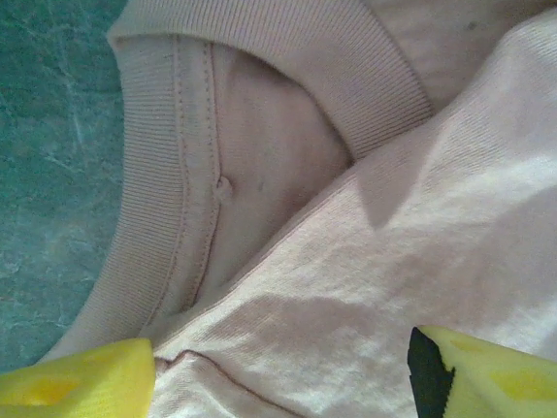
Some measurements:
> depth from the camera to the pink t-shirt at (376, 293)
It's roughly 11.0 cm from the lens.
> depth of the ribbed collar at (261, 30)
It's roughly 9.5 cm from the lens.
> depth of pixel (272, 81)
It's roughly 9.8 cm from the lens.
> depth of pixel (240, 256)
It's roughly 10.9 cm from the lens.
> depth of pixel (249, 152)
It's roughly 10.3 cm from the lens.
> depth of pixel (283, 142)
It's roughly 10.2 cm from the lens.
